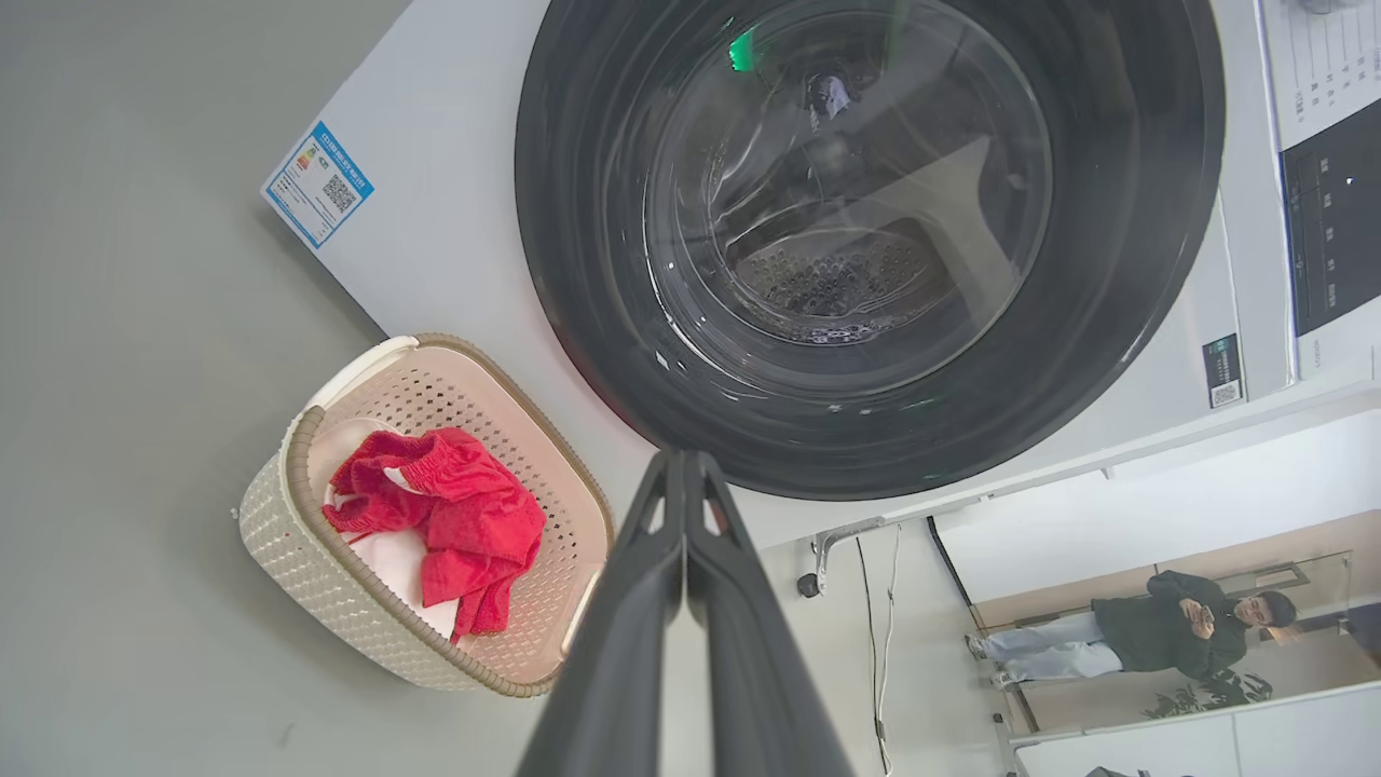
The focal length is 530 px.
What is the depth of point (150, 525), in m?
0.35
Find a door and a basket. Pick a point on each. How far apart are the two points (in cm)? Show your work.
Door: pixel (1133, 271), depth ≈ 32.0 cm
Basket: pixel (312, 572), depth ≈ 33.9 cm
Gap across the image ≈ 56.0 cm
Depth gap = 33.9 − 32.0 = 1.9 cm
Straight-line distance = √(gap across the image² + depth gap²) = √(56.0² + 1.9²) = 56.0 cm
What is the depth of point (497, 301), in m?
0.49
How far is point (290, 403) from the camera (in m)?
0.46
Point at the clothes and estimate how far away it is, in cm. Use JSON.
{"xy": [452, 525], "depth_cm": 42.3}
